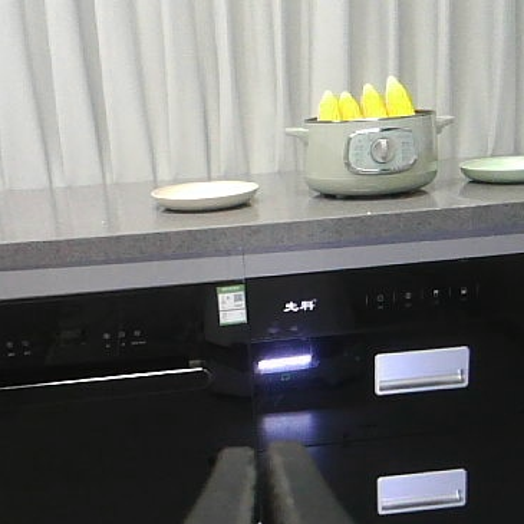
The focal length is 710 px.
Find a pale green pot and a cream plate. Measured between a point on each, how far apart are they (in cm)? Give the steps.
Pale green pot: at (371, 157), depth ≈ 118.7 cm
Cream plate: at (204, 195), depth ≈ 132.8 cm
Gap in the image plane ≈ 29.0 cm
Depth gap = 132.8 - 118.7 = 14.1 cm
Distance = √(gap in the image plane² + depth gap²) = √(29.0² + 14.1²) = 32.2 cm
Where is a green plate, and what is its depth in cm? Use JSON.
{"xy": [514, 168], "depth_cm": 128.5}
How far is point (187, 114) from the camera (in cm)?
165.6
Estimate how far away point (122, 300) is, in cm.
112.5
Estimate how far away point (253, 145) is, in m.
1.702
